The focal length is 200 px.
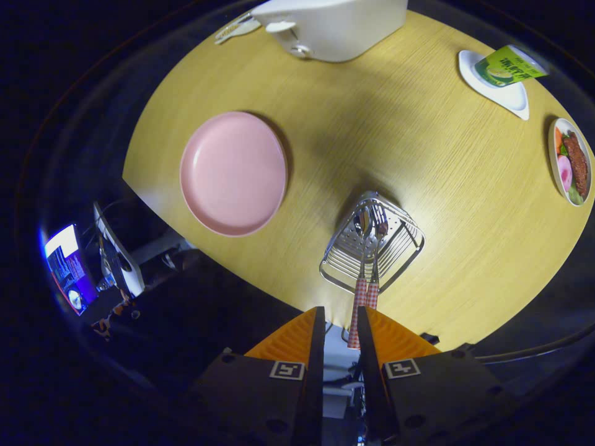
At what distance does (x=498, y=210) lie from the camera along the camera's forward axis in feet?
0.63

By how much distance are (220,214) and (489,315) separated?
60.0cm

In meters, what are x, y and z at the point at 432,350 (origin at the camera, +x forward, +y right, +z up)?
(0.063, 0.061, -0.073)

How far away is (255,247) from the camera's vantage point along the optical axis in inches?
13.59

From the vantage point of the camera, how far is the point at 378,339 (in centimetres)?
8.7

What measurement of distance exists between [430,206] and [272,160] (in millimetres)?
233

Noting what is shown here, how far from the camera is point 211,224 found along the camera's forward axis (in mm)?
335

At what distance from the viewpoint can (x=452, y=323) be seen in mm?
277

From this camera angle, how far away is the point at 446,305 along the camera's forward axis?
0.881 ft

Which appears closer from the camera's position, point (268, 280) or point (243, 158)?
point (243, 158)

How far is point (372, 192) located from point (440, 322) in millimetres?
334

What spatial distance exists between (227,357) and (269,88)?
0.36 metres

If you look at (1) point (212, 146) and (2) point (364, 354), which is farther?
(1) point (212, 146)

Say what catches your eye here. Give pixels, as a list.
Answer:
- white appliance (336, 27)
- wire cutlery holder (401, 247)
- white dish (501, 93)
- green packet (507, 64)

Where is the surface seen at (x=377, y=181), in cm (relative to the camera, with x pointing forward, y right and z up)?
(24.8, 10.3, 6.4)

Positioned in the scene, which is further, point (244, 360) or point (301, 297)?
point (301, 297)

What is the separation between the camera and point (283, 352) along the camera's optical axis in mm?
83

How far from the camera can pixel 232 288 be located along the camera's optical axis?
0.42 m
